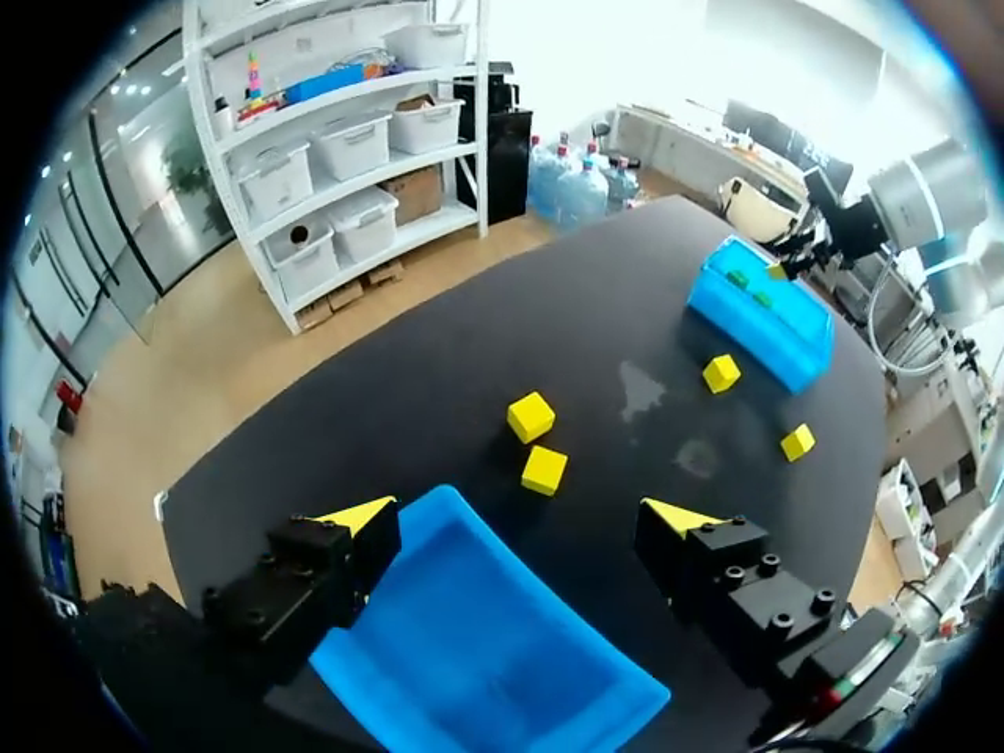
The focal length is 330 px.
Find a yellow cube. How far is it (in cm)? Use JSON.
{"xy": [531, 416], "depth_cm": 28.8}
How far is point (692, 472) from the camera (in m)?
0.289
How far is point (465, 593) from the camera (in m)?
0.226
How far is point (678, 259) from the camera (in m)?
0.492
